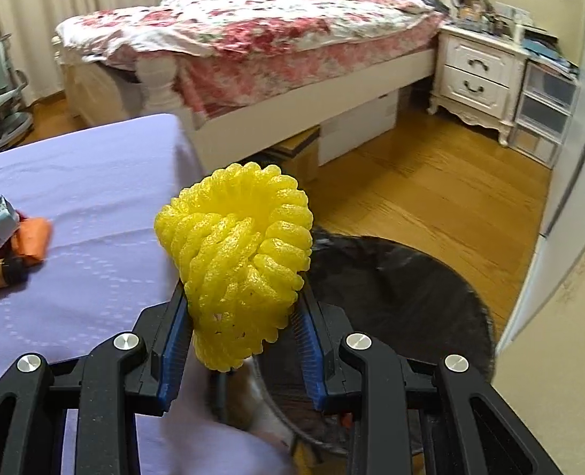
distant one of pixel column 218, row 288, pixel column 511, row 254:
pixel column 511, row 254
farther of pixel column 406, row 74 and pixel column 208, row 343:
pixel column 406, row 74
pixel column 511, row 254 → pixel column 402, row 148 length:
725 millimetres
